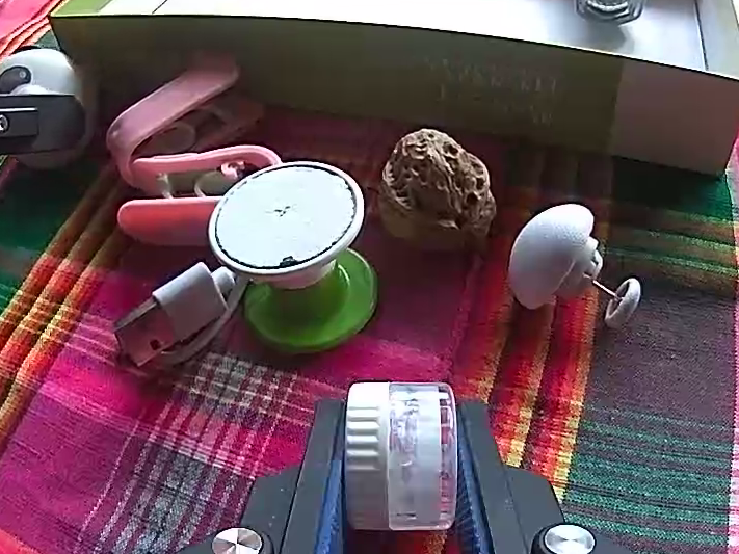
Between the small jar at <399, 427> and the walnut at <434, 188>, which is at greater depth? the walnut
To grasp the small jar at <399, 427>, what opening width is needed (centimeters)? 1.9 centimeters
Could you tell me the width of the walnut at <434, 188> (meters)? 0.030 meters
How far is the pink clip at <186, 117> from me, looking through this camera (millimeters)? 184 millimeters
